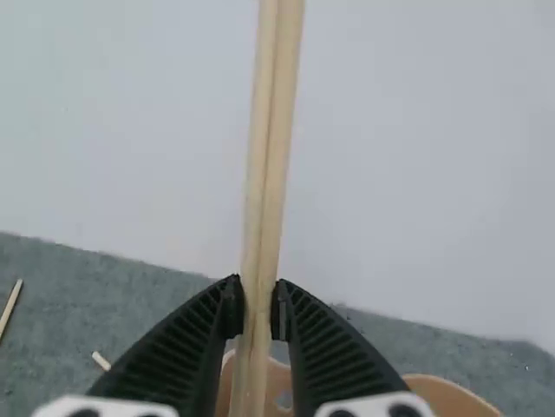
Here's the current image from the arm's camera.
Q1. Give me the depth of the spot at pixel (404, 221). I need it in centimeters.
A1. 51.6

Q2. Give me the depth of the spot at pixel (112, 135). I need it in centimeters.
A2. 46.6

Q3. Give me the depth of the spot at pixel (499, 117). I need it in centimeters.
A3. 45.2

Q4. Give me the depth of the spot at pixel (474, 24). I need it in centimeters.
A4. 41.0

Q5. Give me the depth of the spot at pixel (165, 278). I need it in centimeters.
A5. 47.9

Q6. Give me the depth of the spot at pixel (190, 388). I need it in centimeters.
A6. 8.1

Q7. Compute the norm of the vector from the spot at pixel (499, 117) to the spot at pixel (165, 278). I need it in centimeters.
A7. 43.8

